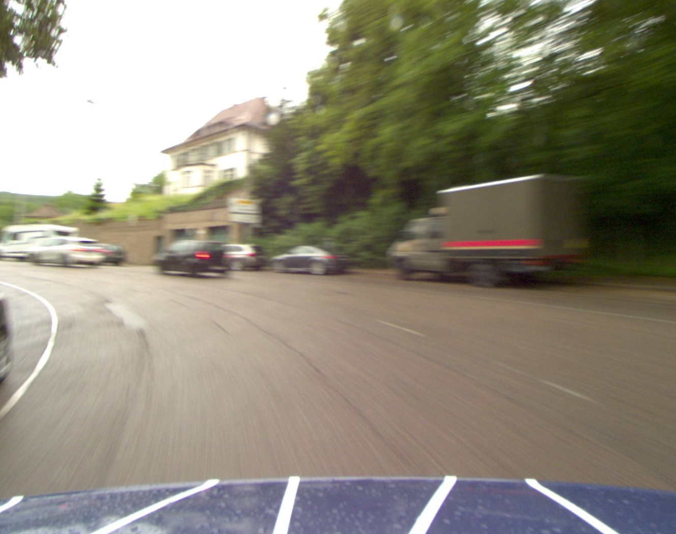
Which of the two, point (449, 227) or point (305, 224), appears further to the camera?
point (305, 224)

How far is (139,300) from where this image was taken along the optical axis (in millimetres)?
12394

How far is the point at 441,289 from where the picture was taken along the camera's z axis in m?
15.1

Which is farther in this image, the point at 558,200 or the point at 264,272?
the point at 264,272

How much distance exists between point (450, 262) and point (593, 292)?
398 cm

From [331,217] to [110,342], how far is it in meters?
25.0

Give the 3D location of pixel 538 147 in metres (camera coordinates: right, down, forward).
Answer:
(6.19, -3.77, 14.97)

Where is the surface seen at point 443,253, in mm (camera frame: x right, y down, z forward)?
(3322, -463, 15285)

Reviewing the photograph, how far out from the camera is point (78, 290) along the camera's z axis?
554 inches

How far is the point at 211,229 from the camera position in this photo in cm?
3177

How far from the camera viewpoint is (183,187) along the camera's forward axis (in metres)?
47.3

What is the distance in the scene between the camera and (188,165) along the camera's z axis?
46.1 metres

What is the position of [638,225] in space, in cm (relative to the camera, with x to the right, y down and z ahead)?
(985, -142, 1634)

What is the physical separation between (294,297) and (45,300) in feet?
22.4

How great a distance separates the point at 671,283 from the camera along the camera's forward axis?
13.7 m

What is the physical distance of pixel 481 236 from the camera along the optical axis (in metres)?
13.9

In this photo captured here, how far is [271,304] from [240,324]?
2.49 meters

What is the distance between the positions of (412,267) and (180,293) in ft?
25.9

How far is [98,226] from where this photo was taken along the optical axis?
35.3 meters

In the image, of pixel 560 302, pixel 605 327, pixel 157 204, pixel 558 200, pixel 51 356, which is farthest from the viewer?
pixel 157 204

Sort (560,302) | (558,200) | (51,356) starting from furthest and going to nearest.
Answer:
(558,200), (560,302), (51,356)

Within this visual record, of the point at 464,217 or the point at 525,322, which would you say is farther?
the point at 464,217

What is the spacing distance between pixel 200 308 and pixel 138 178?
3992 centimetres
